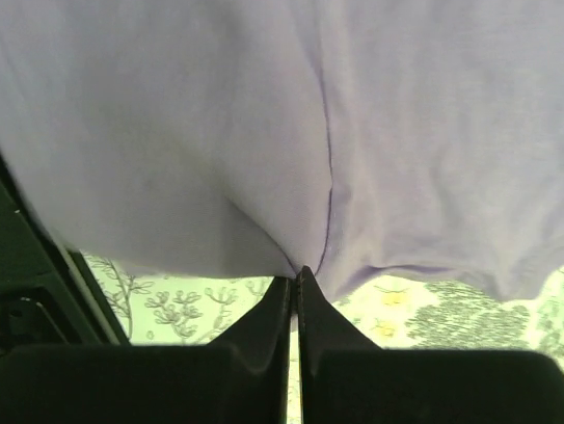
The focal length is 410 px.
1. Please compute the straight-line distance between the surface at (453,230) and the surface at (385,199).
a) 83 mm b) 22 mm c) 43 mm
c
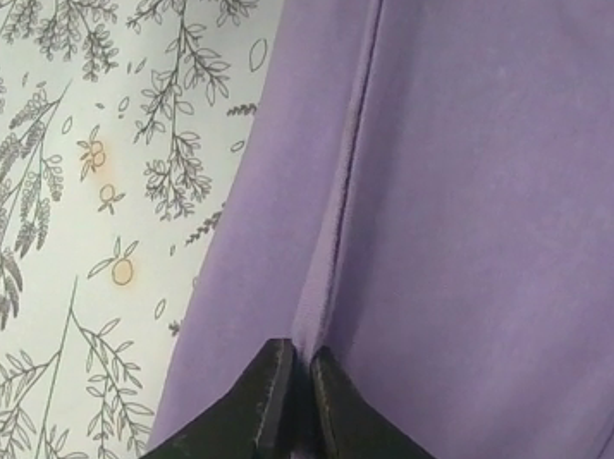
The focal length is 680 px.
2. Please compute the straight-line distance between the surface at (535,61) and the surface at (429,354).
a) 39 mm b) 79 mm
b
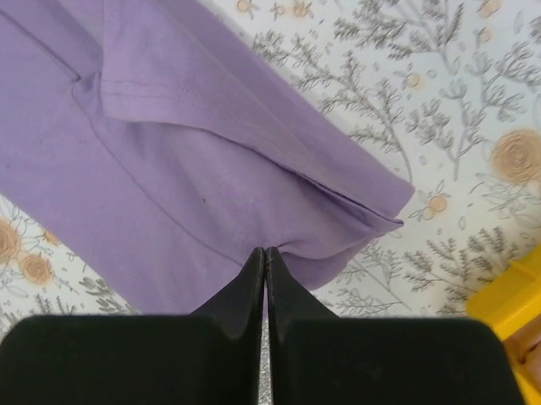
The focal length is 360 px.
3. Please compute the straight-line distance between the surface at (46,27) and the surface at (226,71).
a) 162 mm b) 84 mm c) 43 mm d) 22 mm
a
